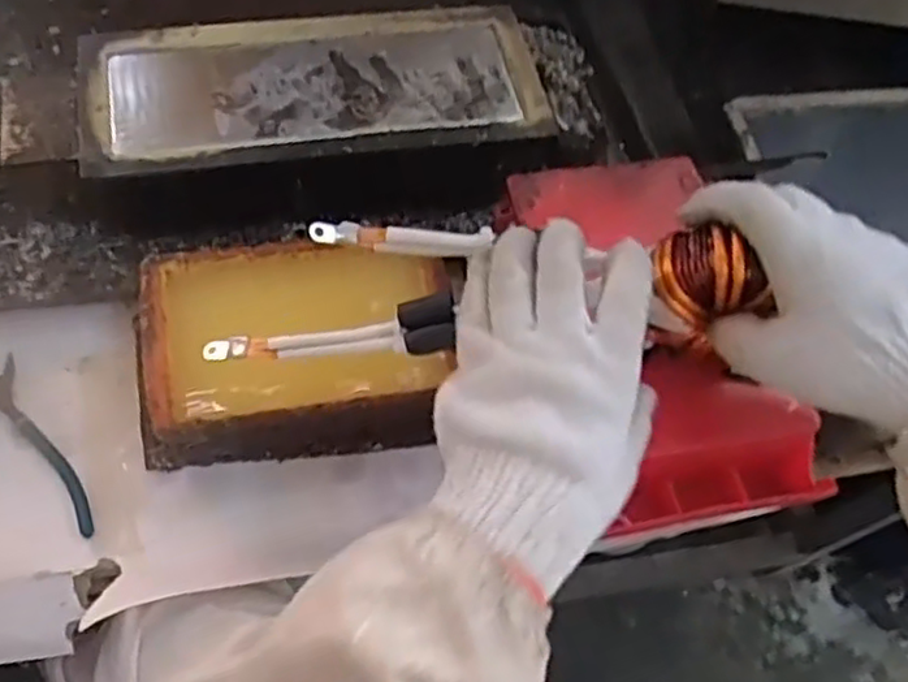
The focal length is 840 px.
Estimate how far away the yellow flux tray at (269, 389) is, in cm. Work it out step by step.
Endpoints: (139, 381), (453, 356)
True size ≈ 21.3 cm
Size in pixels = sqrt((453 - 139)^2 + (381 - 356)^2) = 315 px
Depth = focal length * true size / size in pixels = 840 * 21.3 / 315 = 56.8 cm
